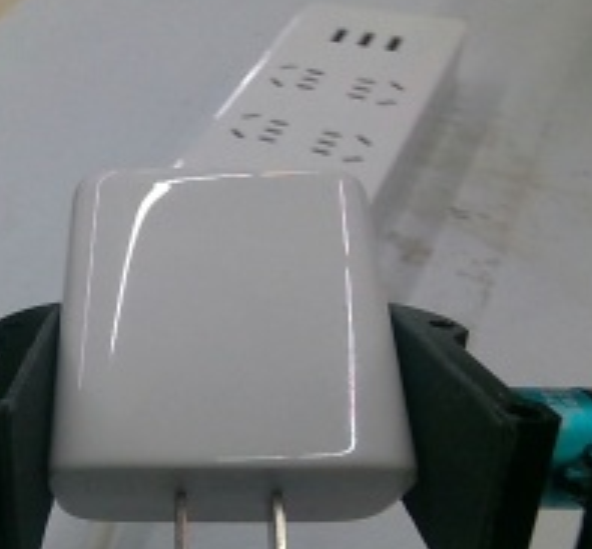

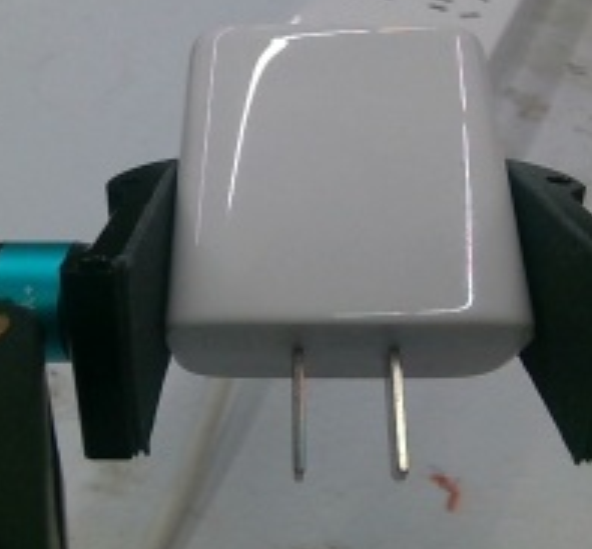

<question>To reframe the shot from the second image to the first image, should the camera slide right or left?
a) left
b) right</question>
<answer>b)</answer>
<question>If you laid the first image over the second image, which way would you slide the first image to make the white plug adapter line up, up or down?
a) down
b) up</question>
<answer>b)</answer>
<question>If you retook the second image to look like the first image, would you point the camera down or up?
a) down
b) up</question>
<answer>b)</answer>
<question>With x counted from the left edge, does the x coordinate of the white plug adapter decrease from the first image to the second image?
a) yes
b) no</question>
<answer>b)</answer>
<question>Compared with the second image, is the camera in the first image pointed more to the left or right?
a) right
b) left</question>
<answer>a)</answer>
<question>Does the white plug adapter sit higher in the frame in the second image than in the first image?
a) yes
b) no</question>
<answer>a)</answer>
